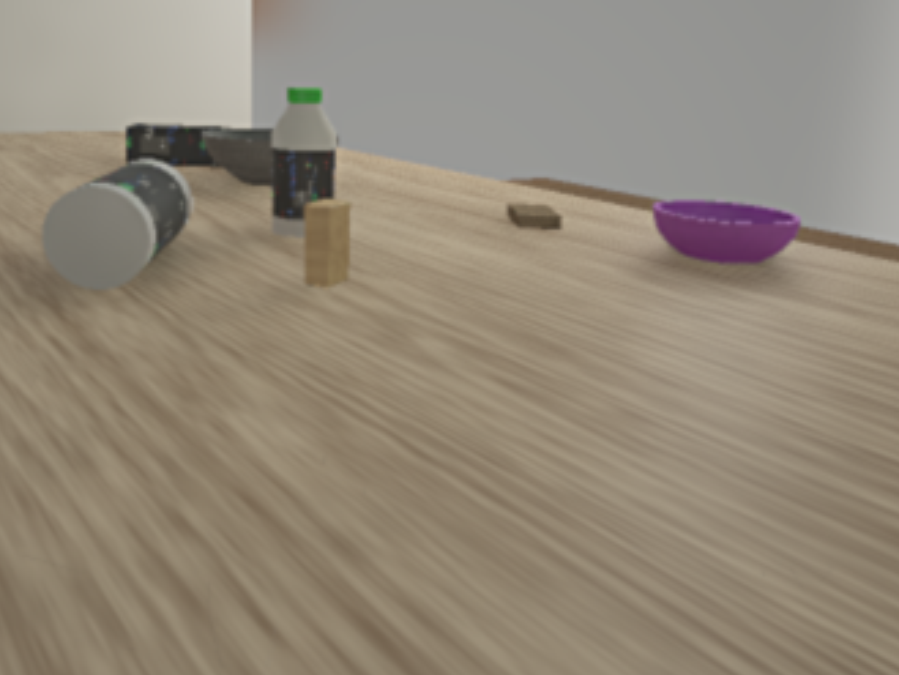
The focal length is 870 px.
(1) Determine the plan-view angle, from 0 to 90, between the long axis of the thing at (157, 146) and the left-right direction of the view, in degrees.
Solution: About 6°
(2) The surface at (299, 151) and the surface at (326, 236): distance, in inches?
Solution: About 6.9 inches
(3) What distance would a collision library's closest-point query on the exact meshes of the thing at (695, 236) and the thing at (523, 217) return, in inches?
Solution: About 3.7 inches
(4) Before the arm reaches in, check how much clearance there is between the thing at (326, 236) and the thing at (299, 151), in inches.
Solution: About 5.4 inches
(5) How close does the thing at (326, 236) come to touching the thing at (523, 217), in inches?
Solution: About 10.5 inches
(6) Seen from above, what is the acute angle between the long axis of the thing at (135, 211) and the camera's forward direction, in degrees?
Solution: About 6°
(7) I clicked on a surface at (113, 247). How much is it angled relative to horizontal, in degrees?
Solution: About 90°
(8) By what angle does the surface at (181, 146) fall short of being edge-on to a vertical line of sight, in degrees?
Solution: About 0°
